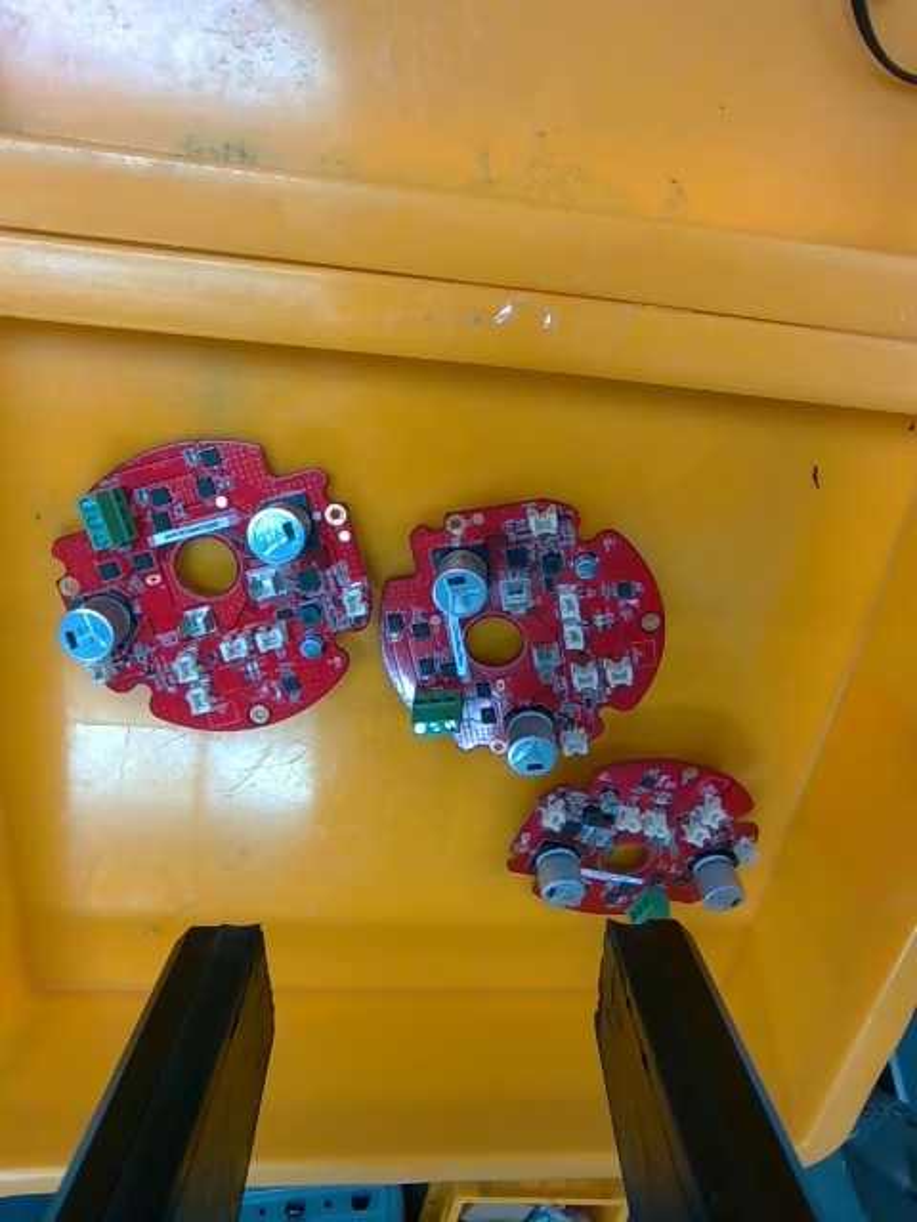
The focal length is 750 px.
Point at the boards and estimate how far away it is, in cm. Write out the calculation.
Position in the image: (516, 621)
Edge pixels: (390, 579), (651, 681)
Span in pixels = sqrt((651 - 390)**2 + (681 - 579)**2) = 280 px
Actual span ~ 9.2 cm
Distance = focal length * actual span / span in pixels = 750 * 9.2 / 280 = 24.6 cm
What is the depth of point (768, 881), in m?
0.313
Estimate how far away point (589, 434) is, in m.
0.226
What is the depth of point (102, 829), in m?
0.277
